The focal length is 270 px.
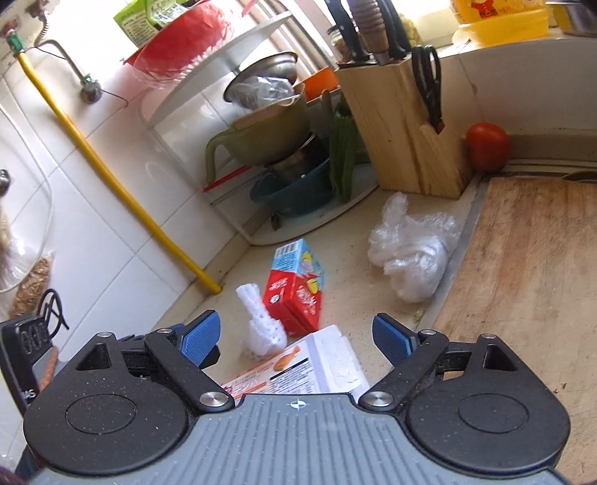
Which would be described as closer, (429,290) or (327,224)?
(429,290)

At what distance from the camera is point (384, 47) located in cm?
23.3

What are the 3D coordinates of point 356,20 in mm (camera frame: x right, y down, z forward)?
(63, -244, 217)

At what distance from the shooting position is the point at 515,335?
0.149 meters

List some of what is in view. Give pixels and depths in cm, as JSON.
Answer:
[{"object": "flat food packet", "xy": [298, 369], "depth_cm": 24.3}, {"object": "carton", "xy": [296, 287], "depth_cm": 30.0}]

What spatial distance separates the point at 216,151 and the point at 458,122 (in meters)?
0.414

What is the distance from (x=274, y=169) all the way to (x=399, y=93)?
0.921 feet

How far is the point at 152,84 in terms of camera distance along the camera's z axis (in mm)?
358

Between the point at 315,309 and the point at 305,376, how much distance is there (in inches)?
3.95

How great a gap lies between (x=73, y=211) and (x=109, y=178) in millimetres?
97

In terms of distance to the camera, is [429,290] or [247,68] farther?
[247,68]

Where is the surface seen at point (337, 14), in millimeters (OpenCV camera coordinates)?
(49, -294, 252)

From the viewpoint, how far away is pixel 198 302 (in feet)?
1.791

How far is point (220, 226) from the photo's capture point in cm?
57.2

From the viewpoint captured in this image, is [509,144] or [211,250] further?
[211,250]

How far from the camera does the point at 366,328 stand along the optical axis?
27.6 centimetres

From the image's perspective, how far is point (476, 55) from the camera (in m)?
0.238

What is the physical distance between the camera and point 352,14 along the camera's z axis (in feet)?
0.699
